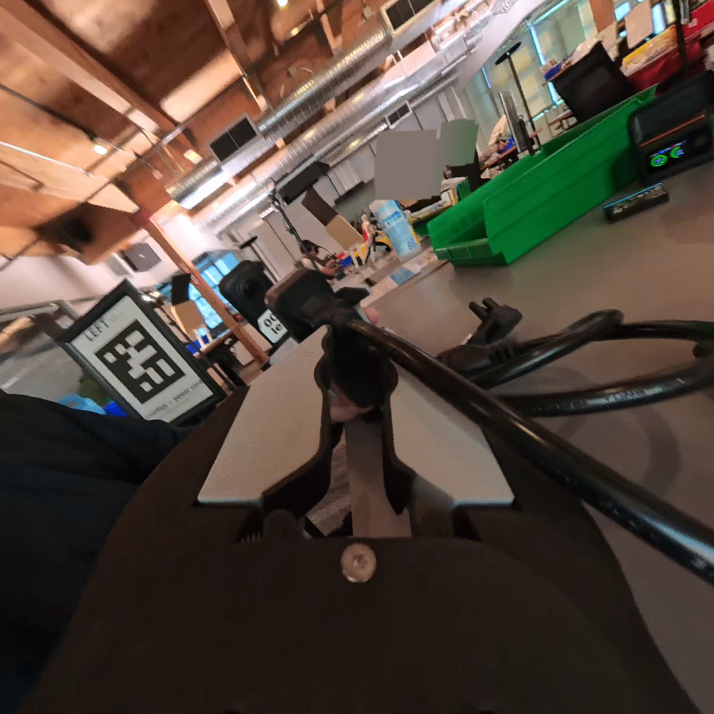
point [96, 645] distance from lens: 0.04 m
the black-and-white marker sign at [142, 359] distance from the black moulded plug at [355, 375]: 0.67 m
the black moulded plug at [355, 375] depth estimate: 0.18 m
the black-and-white marker sign at [142, 359] observed depth: 0.66 m
lens-to-power strip at [297, 305] distance: 0.19 m
measured distance the power strip at [297, 305] to point [430, 673]: 0.18 m
point [626, 34] depth from viewpoint: 3.32 m
point [697, 261] range from camera: 0.24 m
